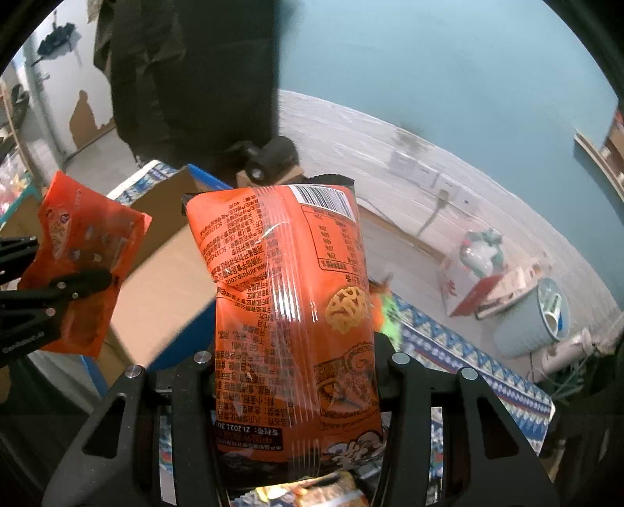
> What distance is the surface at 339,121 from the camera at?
75.5 centimeters.
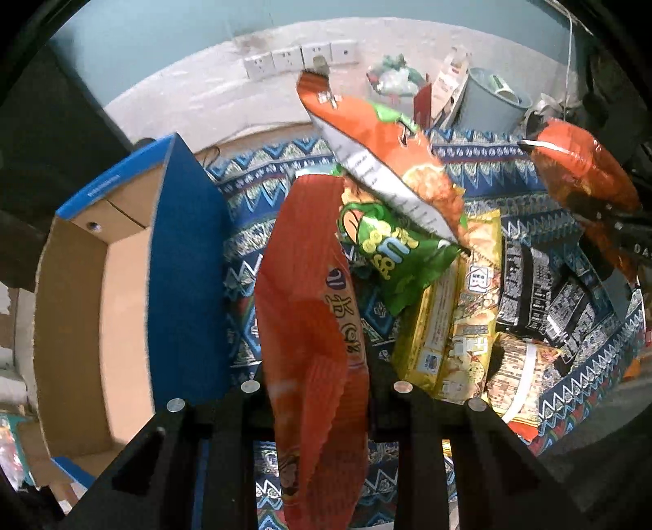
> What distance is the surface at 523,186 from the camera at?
24.2 centimeters.
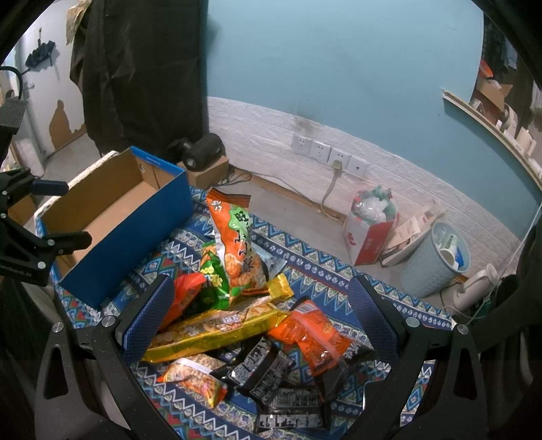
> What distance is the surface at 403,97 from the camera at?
49.0 centimeters.
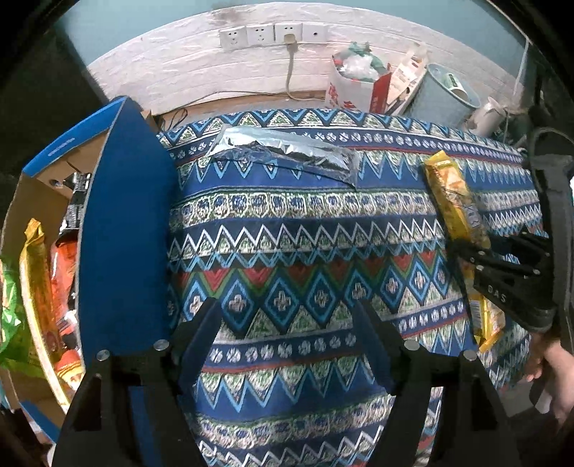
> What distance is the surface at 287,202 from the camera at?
20.1 centimeters.
